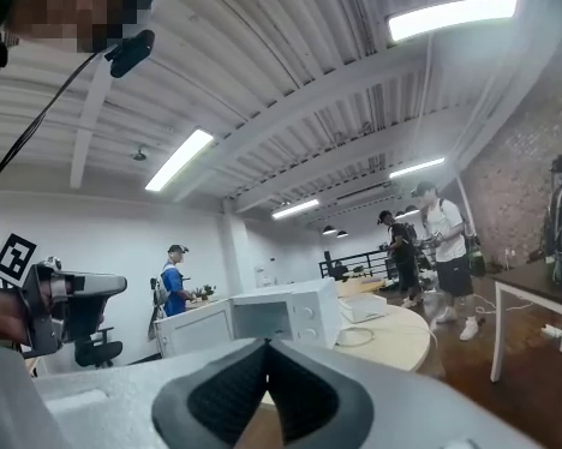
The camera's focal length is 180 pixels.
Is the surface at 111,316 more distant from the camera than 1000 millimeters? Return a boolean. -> True
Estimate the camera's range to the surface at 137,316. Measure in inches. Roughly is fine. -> Roughly 78 inches.
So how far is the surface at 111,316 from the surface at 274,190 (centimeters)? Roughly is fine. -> Roughly 357 centimeters in a straight line.
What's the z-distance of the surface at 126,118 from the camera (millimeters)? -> I'd estimate 1472 millimeters.
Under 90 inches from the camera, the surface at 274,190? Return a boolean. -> False
